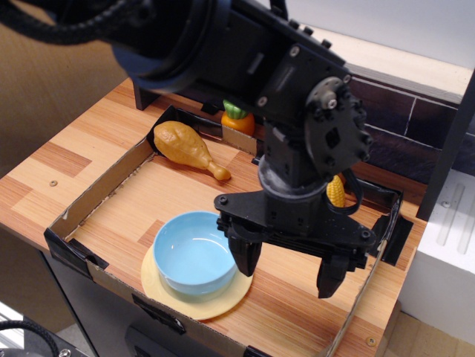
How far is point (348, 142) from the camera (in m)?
0.217
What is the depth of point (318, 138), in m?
0.200
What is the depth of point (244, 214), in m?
0.285
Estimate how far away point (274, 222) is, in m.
0.270
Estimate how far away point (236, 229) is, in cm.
29.5
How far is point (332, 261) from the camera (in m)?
0.277
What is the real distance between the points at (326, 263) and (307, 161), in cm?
8.6
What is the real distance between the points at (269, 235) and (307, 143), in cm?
10.6
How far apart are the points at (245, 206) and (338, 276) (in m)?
0.073
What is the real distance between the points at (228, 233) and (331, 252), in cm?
6.7
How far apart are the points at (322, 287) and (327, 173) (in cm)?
10.9
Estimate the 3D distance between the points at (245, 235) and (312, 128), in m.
0.121
